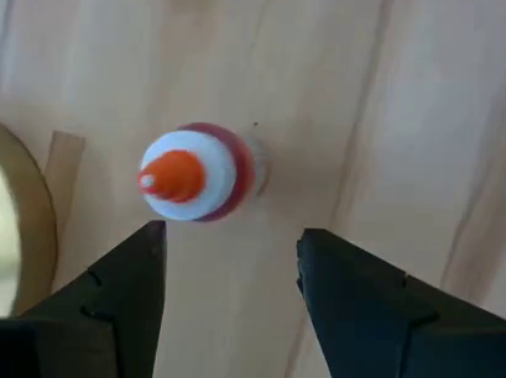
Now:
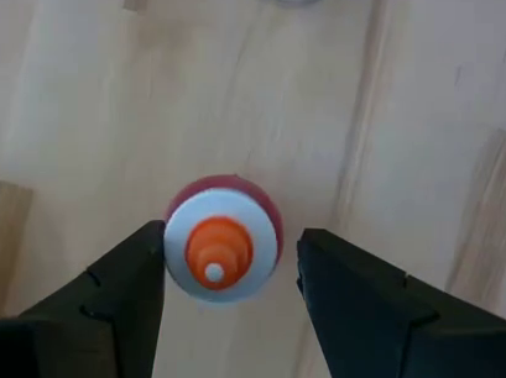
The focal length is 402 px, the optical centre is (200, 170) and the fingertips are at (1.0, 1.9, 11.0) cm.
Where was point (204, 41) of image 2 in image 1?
[228, 1]
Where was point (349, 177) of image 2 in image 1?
[363, 126]
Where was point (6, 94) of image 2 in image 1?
[62, 57]
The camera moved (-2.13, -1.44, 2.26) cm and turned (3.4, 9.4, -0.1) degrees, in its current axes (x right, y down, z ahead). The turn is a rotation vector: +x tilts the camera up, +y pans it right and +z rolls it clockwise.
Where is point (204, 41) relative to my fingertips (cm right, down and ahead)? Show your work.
Match in image 1: (228, 1)
Lens distortion: small
With the camera's turn undone = (228, 1) rotated by (-3.4, -9.4, 0.1) degrees = (162, 28)
Parallax in x = 162 - 204 = -42 px
Pixels from centre = 162 - 200 = -38 px
Depth = (focal length · move right - pixels from centre · move ahead) / parallax = (402 · (-2.13) - (-38) · 2.26) / (-42) = (-856.26 - (-85.88)) / (-42) = -770.38 / (-42) = 18.3 cm
Right of the camera = (x - centre x) · depth / focal length = (204 - 200) · 18.3 / 402 = 0.2 cm
Down from the camera = (y - centre y) · depth / focal length = (41 - 170) · 18.3 / 402 = -5.9 cm
Offset = (right, down, depth) - fingertips = (0.2, -5.9, 18.3) - (1.0, 1.9, 11.0) = (-0.8, -7.8, 7.3) cm
Is that point where the fingertips would close? no
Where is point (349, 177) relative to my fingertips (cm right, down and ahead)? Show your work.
Match in image 1: (363, 126)
Lens distortion: small
With the camera's turn undone = (363, 126) rotated by (-3.4, -9.4, 0.1) degrees = (290, 152)
Parallax in x = 290 - 349 = -59 px
Pixels from centre = 290 - 200 = 90 px
Depth = (focal length · move right - pixels from centre · move ahead) / parallax = (402 · (-2.13) - 90 · 2.26) / (-59) = (-856.26 - 203.4) / (-59) = -1059.66 / (-59) = 18.0 cm
Right of the camera = (x - centre x) · depth / focal length = (349 - 200) · 18.0 / 402 = 6.7 cm
Down from the camera = (y - centre y) · depth / focal length = (177 - 170) · 18.0 / 402 = 0.3 cm
Offset = (right, down, depth) - fingertips = (6.7, 0.3, 18.0) - (1.0, 1.9, 11.0) = (5.7, -1.6, 7.0) cm
Is that point where the fingertips would close? no
